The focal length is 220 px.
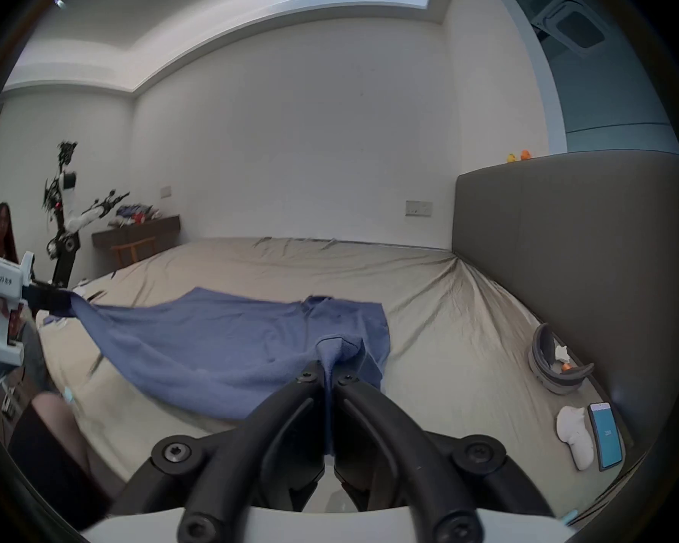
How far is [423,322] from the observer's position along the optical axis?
0.52 metres

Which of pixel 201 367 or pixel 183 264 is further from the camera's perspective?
pixel 183 264

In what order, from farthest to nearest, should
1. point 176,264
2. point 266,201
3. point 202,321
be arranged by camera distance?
1. point 266,201
2. point 176,264
3. point 202,321

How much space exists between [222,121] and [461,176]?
5.792 feet

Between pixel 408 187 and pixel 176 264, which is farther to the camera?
pixel 408 187

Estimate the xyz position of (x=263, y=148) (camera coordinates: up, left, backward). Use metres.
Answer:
(0.882, 0.532, -1.311)

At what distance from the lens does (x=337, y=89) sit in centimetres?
111.3

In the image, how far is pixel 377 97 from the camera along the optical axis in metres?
1.10

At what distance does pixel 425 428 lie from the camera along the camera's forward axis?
0.24m

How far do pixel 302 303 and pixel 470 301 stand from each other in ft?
1.72

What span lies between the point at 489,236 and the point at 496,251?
99 mm

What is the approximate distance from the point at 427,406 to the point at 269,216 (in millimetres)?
1489

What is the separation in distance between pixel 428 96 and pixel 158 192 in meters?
2.45

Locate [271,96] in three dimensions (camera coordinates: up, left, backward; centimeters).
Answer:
(126.9, 47.4, -117.0)

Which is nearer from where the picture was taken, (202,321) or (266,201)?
(202,321)

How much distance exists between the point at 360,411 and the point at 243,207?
1676mm

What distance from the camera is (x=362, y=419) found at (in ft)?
0.21

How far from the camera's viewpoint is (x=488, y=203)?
0.80 meters

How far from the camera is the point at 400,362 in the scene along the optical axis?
0.39m

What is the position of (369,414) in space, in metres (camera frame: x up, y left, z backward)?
(-0.049, -0.011, -0.063)

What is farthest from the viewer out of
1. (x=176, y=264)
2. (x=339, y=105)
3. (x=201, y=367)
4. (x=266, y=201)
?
(x=266, y=201)

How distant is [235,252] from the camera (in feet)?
3.73

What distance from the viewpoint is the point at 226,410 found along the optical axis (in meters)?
0.23
